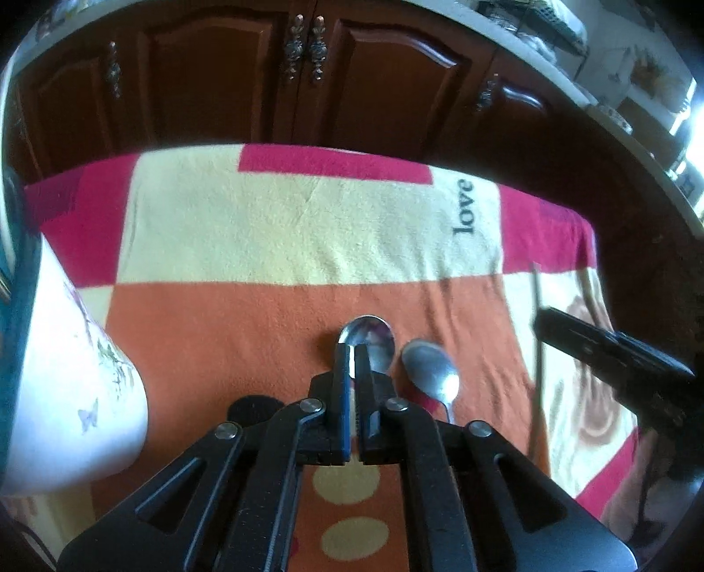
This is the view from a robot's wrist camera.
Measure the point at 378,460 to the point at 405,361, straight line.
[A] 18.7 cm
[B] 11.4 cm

B

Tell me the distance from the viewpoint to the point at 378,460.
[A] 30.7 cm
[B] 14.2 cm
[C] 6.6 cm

C

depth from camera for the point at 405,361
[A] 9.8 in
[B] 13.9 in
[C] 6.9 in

C

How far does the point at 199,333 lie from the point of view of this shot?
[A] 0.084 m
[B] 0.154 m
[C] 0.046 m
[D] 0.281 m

B

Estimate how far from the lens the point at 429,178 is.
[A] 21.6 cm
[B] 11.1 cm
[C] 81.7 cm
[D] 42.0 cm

A

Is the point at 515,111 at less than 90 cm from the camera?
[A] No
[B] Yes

B

